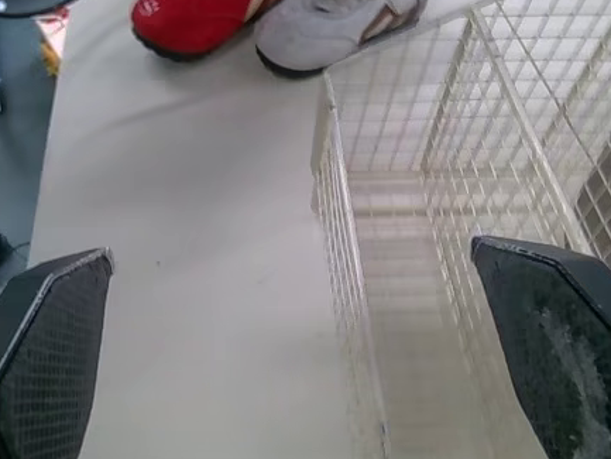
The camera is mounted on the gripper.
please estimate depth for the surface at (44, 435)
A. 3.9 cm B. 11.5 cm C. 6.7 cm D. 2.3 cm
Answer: C.
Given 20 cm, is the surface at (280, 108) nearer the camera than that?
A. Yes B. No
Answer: B.
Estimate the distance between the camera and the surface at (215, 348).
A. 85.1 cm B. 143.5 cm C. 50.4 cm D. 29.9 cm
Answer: D.
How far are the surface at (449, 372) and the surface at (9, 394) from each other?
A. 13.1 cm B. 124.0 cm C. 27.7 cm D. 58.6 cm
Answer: C.
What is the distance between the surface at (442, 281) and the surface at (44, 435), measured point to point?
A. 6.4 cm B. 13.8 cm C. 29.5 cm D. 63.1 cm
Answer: C.
